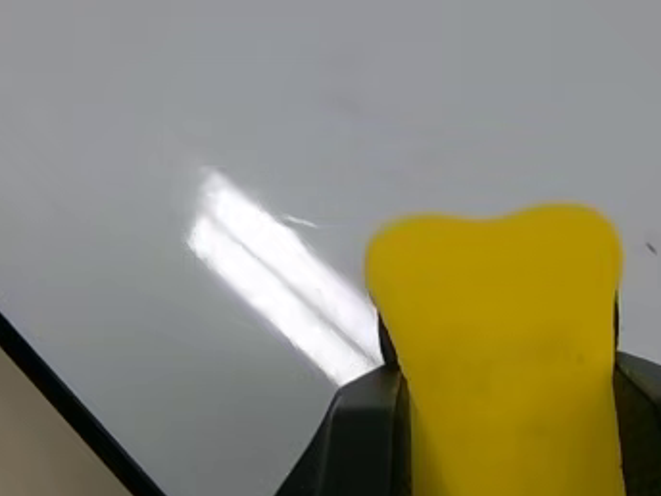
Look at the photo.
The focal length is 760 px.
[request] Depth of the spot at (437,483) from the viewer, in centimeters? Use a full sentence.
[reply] The distance between the lens and the spot at (437,483) is 8.6 centimeters.
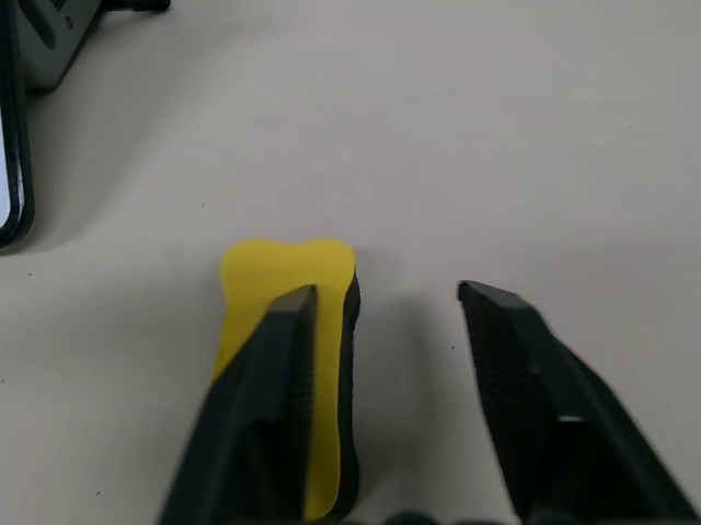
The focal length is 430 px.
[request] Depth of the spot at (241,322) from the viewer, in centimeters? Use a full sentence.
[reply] The distance between the lens and the spot at (241,322) is 11.2 centimeters.
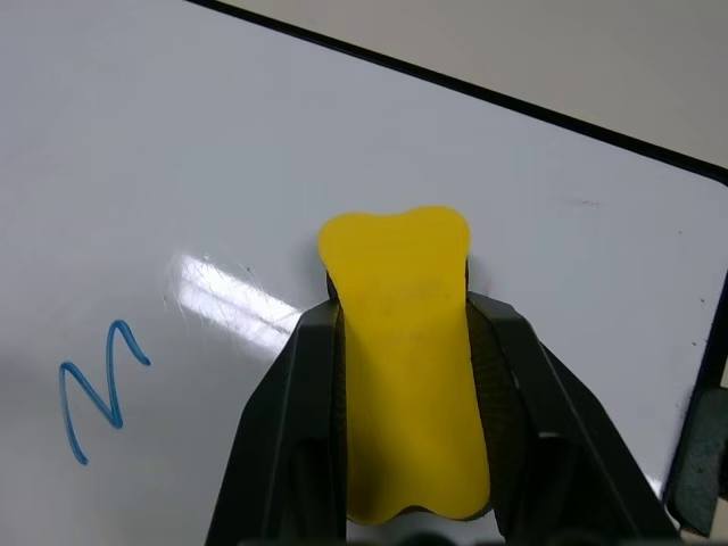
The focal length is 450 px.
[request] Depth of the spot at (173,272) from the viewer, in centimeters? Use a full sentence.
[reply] The distance between the lens and the spot at (173,272) is 13.6 centimeters.
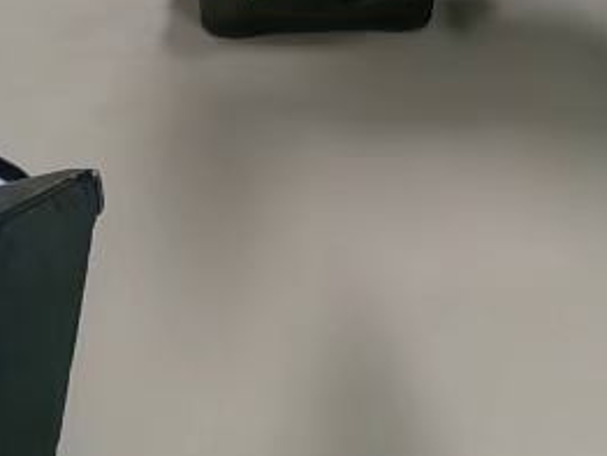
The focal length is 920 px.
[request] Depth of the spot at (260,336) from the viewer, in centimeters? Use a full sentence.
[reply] The distance between the lens and the spot at (260,336) is 19.0 centimeters.
